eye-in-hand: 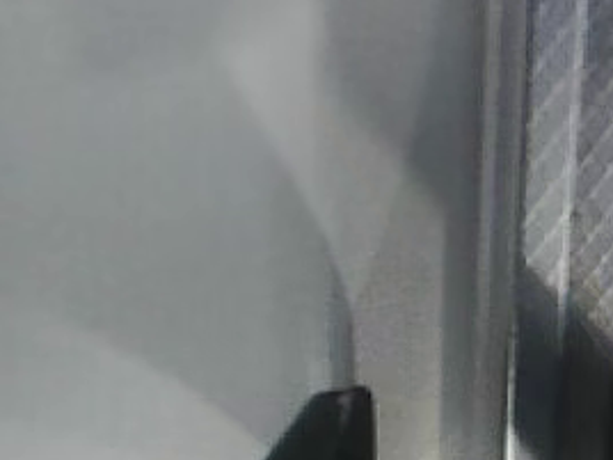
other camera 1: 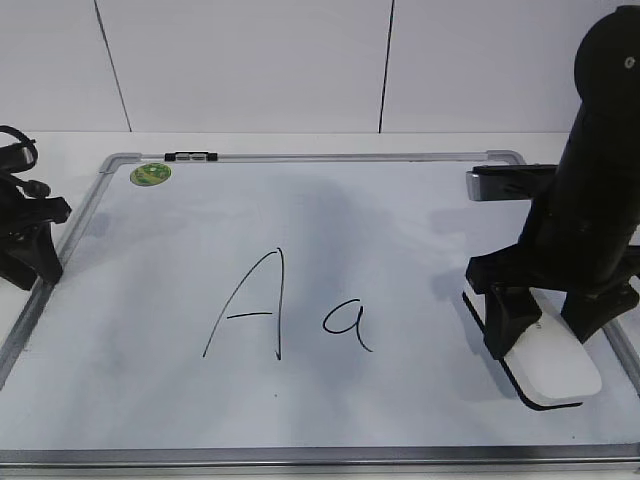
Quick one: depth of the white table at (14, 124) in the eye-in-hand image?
approx. 11.3 cm
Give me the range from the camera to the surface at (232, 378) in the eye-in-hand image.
approx. 12.6 cm
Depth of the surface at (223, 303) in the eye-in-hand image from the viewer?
approx. 12.2 cm
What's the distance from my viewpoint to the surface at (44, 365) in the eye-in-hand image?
approx. 12.3 cm
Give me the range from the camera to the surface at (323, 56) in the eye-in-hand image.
approx. 11.3 cm
